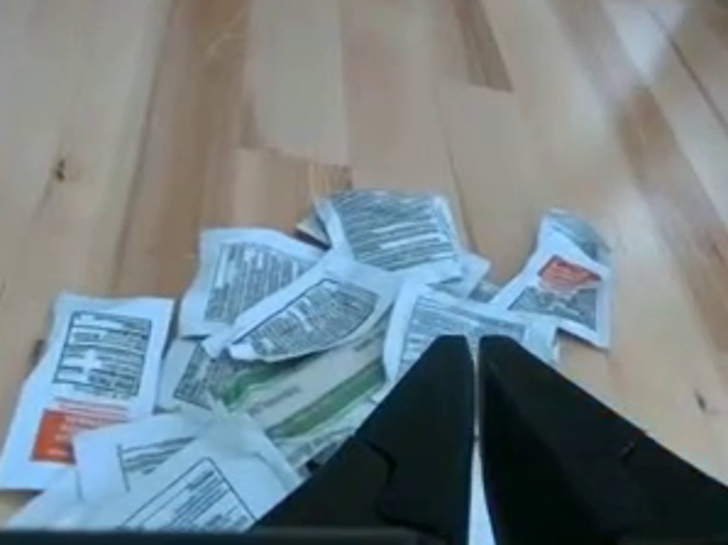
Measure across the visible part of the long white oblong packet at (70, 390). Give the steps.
Actual size: about 3.1 cm
Edge pixels: (28, 376), (144, 415)
Apparent size = sqrt((144 - 28)^2 + (415 - 376)^2) = 122 px
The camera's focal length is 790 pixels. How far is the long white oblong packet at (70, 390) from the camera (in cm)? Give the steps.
Distance = focal length * actual size / apparent size = 790 * 3.1 / 122 = 20.1 cm
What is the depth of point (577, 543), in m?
0.066
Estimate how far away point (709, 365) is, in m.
0.292
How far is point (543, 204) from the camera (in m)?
0.334
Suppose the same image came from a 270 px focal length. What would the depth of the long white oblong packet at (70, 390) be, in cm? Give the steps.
Distance = focal length * actual size / apparent size = 270 * 3.1 / 122 = 6.9 cm
